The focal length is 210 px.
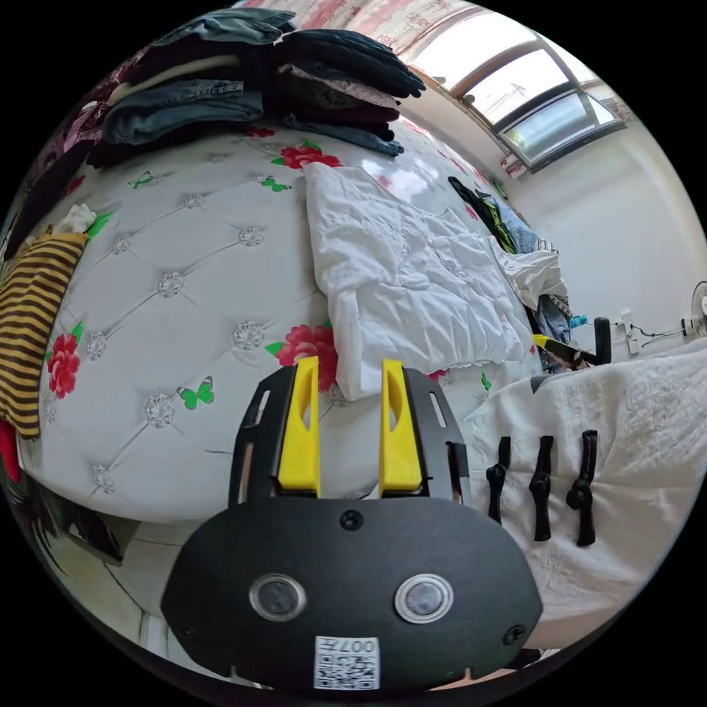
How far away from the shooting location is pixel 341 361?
0.784 feet

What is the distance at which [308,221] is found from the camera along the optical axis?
0.962 ft

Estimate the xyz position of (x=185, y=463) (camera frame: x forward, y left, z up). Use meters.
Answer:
(0.158, 0.179, -0.111)

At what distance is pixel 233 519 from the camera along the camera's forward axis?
0.042m

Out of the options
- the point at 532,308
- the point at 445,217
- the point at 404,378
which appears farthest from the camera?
the point at 532,308

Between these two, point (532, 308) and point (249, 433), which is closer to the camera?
point (249, 433)

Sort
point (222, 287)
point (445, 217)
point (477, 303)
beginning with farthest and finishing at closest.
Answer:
point (445, 217) → point (477, 303) → point (222, 287)

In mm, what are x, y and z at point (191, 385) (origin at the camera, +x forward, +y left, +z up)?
(182, 178, -29)

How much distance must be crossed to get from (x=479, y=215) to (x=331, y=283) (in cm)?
96.8

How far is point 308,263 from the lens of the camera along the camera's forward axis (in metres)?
0.279

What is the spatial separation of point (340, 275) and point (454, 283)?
0.229 metres

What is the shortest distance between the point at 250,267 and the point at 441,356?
0.297m

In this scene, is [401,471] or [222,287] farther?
[222,287]

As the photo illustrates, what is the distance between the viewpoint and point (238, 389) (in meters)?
0.206

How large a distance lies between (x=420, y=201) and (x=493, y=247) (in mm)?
410

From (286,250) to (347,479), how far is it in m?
0.324

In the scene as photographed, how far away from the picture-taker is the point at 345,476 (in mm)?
237

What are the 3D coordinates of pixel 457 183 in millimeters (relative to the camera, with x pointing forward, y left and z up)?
(676, -472, 805)

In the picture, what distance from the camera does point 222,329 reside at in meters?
0.211

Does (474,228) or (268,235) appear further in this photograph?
(474,228)

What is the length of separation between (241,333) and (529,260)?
104.4 centimetres

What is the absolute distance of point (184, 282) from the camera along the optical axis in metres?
0.195

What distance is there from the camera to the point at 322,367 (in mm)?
258
